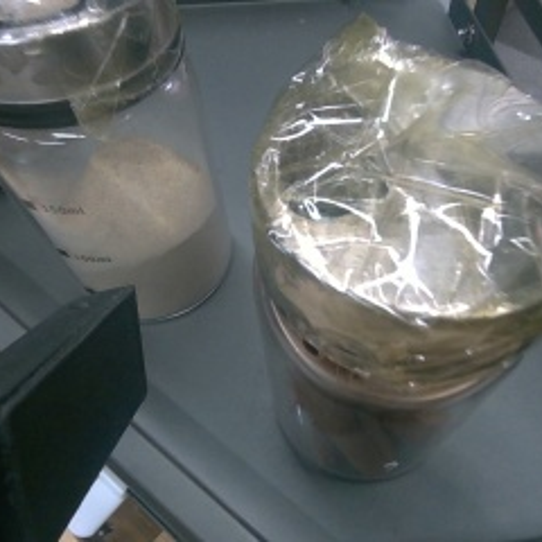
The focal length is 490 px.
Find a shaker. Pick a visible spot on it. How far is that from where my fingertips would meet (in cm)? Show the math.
Where the fingertips would meet: at (365, 309), depth ≈ 11.2 cm
Shaker: at (66, 75), depth ≈ 9.8 cm
Ahead = object depth − fingertip depth = 9.8 − 11.2 = -1.4 cm
Right of the fingertips ≈ -6.1 cm
Down from the fingertips ≈ -4.8 cm
Total distance = √(ahead² + right² + down²) = √((-1.4)² + (-6.1)² + (-4.8)²) = 7.9 cm
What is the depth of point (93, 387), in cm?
7.4
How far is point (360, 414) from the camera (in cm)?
9.5
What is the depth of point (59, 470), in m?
0.065
